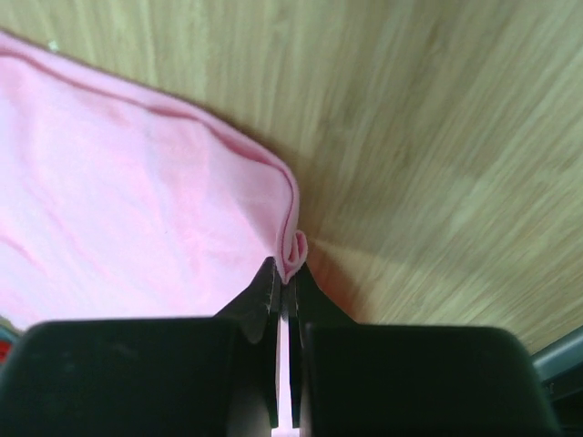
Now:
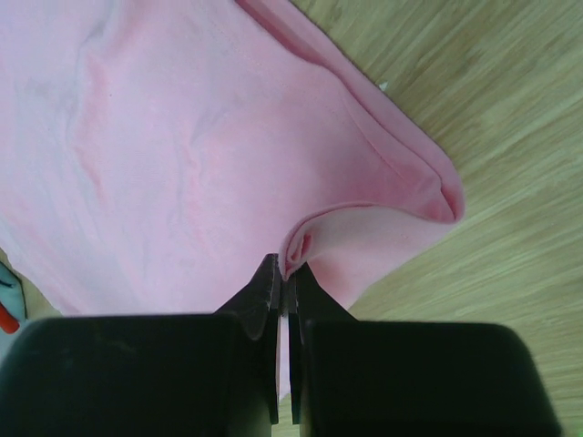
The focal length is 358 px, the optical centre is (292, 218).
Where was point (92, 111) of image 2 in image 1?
out of view
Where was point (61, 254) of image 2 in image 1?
hidden
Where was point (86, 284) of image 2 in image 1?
hidden
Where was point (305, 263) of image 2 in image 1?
on the gripper
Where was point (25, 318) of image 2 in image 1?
hidden
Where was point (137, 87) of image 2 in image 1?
out of view
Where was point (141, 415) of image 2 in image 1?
on the gripper
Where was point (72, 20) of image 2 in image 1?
out of view
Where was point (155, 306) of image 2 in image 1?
hidden
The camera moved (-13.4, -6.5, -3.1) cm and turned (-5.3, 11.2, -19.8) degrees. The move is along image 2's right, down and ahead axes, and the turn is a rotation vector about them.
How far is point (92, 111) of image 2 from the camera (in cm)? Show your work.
Same point in image 1: out of view, so can't triangulate
Depth ≈ 25.9 cm
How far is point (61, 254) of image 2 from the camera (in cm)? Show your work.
Same point in image 1: hidden, so can't triangulate
Depth ≈ 45.5 cm
